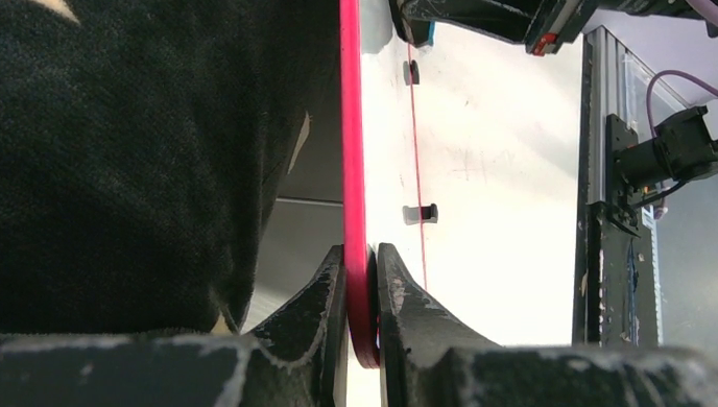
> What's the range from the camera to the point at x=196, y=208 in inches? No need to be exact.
about 7 inches
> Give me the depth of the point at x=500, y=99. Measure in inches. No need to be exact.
about 23 inches
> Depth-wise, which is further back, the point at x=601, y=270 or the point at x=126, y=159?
the point at x=601, y=270
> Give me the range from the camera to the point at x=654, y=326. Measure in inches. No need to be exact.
about 23 inches
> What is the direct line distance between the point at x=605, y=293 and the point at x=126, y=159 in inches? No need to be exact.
about 23 inches
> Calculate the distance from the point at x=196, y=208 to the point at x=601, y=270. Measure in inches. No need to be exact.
about 22 inches
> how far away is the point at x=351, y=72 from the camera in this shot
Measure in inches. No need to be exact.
about 6 inches
